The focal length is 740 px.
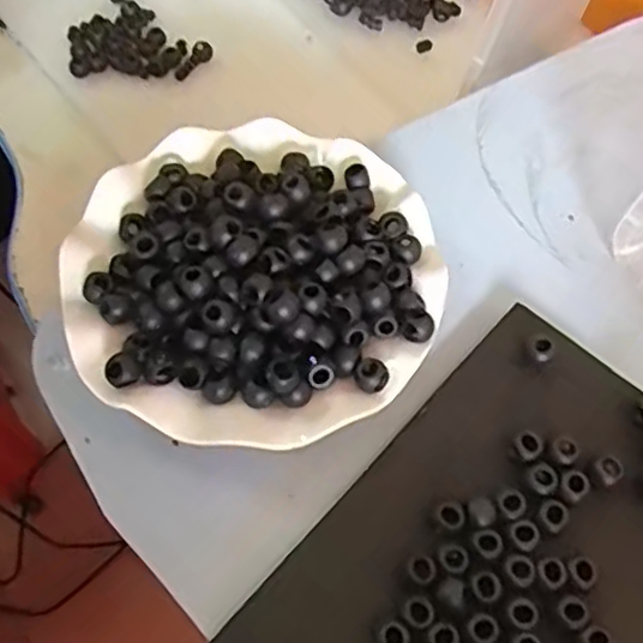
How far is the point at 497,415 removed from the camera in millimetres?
348

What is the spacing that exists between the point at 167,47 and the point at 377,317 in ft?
1.102

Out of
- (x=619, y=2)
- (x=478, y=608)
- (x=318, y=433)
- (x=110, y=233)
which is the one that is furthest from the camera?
(x=619, y=2)

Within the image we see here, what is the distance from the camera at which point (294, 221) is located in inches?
14.79

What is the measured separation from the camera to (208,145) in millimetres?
407

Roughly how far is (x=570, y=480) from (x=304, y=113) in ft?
1.212

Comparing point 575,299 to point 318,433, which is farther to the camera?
point 575,299

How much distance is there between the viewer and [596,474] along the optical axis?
332 millimetres

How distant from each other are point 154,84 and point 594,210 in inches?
13.13

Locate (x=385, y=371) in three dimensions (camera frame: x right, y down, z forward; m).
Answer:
(0.030, 0.023, 0.341)

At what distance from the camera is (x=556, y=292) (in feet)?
1.318

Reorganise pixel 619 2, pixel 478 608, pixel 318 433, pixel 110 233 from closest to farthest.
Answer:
pixel 478 608
pixel 318 433
pixel 110 233
pixel 619 2

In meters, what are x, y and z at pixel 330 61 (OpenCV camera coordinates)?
(0.007, -0.203, 0.580)

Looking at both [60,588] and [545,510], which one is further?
[60,588]

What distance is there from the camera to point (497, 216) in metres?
0.424

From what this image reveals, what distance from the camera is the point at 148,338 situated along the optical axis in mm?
344

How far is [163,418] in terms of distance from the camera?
0.335m

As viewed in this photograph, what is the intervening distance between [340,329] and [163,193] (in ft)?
0.394

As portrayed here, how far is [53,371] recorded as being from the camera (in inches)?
14.21

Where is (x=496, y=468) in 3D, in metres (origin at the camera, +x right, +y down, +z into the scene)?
(0.079, 0.066, 0.335)

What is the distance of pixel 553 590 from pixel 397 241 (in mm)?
179

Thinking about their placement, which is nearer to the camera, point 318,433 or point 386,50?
point 318,433

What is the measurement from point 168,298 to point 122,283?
0.029m
